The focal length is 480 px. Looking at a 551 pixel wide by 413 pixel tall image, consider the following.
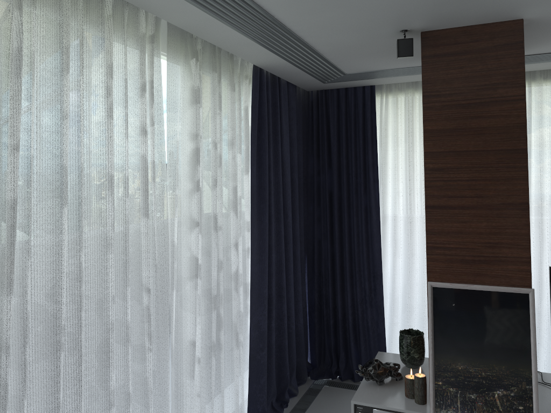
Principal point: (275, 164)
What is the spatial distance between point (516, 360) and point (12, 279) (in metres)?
2.27

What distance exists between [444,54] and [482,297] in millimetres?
1280

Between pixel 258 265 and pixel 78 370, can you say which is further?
pixel 258 265

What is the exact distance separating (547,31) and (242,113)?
6.11ft

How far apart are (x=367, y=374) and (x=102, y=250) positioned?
1.79m

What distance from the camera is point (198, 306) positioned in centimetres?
263

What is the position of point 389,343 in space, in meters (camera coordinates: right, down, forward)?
(0.98, 1.54, 4.07)

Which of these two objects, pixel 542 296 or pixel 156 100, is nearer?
pixel 156 100

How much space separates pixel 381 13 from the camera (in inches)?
89.9

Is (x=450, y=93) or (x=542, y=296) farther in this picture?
(x=542, y=296)

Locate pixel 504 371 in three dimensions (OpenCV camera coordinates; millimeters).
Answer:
(1140, 1030, 2362)

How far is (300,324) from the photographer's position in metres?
3.99

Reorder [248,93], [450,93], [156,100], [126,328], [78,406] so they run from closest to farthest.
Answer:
[78,406] → [126,328] → [156,100] → [450,93] → [248,93]

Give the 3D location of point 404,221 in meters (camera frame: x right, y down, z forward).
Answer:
(1.11, 0.49, 4.08)

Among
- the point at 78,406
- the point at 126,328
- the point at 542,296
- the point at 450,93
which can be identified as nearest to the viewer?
the point at 78,406

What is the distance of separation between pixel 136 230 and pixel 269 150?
154 centimetres

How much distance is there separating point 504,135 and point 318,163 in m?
2.04

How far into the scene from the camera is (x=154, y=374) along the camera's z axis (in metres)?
2.29

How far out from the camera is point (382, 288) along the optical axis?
4038mm

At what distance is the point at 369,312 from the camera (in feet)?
13.3

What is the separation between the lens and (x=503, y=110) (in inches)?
95.0

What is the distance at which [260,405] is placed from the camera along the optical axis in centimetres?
331

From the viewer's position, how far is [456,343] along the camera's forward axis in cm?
246
